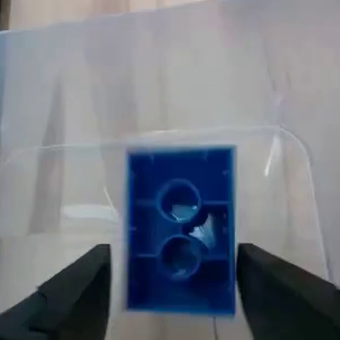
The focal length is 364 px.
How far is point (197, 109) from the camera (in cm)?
20.4
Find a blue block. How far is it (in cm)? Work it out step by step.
Position in the image: (181, 232)
Edges: (180, 148), (180, 312)
Span in pixels = 312 − 148 = 164 px
Actual span ≈ 5.0 cm
Distance from the camera = focal length × actual span ÷ span in pixels = 364 × 5.0 ÷ 164 = 11.1 cm
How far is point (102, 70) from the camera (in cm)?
22.2
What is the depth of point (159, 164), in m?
0.115
